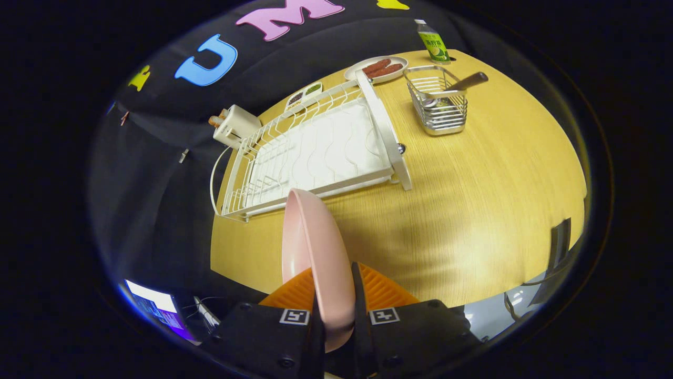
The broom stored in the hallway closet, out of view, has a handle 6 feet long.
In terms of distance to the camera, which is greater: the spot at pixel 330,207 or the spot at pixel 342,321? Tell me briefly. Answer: It's the spot at pixel 330,207.
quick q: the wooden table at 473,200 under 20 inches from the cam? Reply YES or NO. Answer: YES
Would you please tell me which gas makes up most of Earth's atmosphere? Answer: Nitrogen
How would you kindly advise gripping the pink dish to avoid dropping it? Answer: Firmly but gently, by its rim
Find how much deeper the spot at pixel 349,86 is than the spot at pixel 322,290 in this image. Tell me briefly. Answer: Approximately 8.1 inches.
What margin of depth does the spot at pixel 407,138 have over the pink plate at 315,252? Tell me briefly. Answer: 6.7 inches more distance.
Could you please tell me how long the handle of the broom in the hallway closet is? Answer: The broom's handle is 6 feet long.
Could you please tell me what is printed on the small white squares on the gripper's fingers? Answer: Black marker-like patterns
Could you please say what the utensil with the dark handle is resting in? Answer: The metal wire basket
